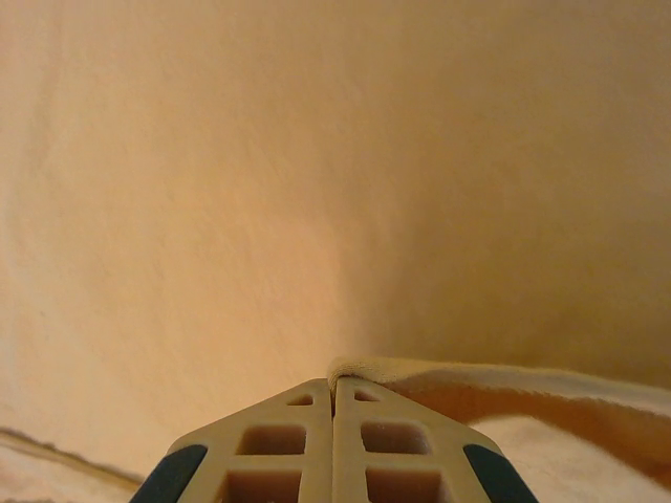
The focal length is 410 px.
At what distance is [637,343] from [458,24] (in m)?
0.097

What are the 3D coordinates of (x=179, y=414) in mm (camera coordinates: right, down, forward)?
(-73, 79, 197)

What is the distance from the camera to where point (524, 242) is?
114 millimetres

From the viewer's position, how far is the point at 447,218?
120 mm

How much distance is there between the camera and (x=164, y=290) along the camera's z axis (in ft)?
0.575

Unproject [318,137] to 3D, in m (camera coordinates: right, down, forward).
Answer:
(-0.005, -0.035, 0.129)

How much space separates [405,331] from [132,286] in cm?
12.2

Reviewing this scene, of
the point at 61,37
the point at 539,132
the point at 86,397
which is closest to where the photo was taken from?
the point at 539,132

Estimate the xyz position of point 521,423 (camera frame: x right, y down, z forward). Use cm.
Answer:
(5.8, 5.4, 12.6)

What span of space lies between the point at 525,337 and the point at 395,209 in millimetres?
54

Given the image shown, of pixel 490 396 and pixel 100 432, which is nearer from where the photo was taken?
pixel 490 396

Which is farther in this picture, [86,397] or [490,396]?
[86,397]

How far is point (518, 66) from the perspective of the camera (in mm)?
103

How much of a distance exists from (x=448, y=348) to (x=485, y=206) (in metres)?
0.048

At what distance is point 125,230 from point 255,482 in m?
0.146

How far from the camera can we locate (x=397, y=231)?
0.415 ft

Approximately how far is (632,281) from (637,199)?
0.84 inches

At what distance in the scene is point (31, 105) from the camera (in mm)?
174

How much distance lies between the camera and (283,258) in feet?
0.481

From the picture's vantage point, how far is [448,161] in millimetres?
115

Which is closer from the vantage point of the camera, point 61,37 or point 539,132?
point 539,132

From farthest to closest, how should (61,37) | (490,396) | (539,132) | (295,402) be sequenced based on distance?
(61,37)
(490,396)
(539,132)
(295,402)

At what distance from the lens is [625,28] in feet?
0.305
